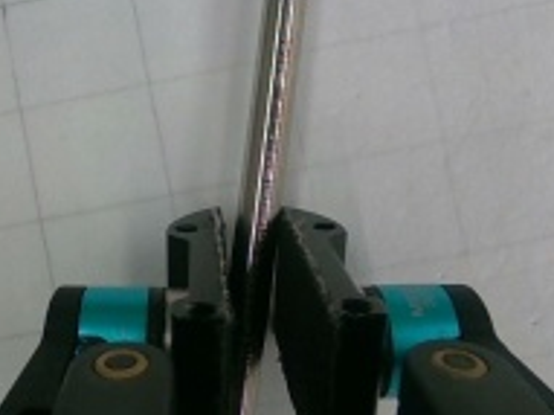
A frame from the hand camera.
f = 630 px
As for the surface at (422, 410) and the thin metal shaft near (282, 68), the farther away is the thin metal shaft near (282, 68).
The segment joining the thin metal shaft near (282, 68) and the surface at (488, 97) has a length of 36 mm.
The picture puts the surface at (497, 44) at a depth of 116 mm.
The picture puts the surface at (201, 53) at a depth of 112 mm.
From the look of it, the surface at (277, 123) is 111 mm from the camera.
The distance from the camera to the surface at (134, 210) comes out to 110 mm.
